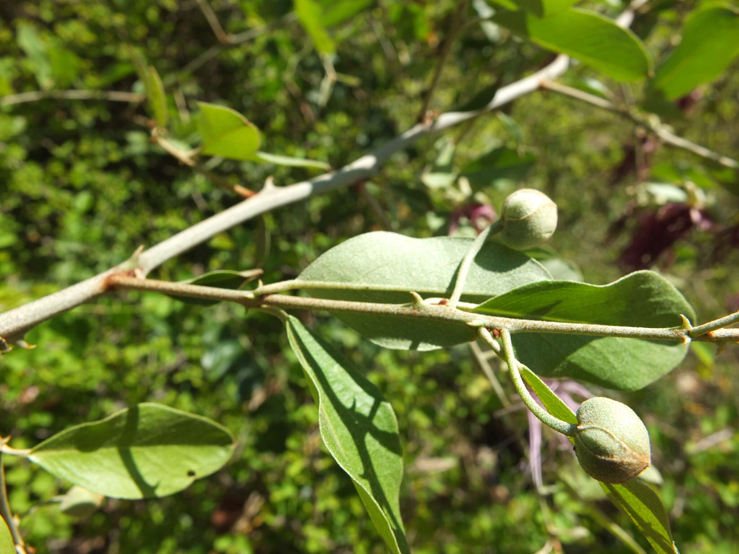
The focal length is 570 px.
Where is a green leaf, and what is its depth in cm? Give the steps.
Pixel: (415, 273)
Edges: (302, 286), (548, 278)
Size in the image = √((548 − 302)² + (286 − 278)²) = 246 px
True size ≈ 4.5 cm
Distance from the camera = focal length × true size ÷ size in the image = 570 × 4.5 ÷ 246 = 10.4 cm
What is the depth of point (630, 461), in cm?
7.2
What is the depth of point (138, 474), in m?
0.12
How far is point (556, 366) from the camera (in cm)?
10.4
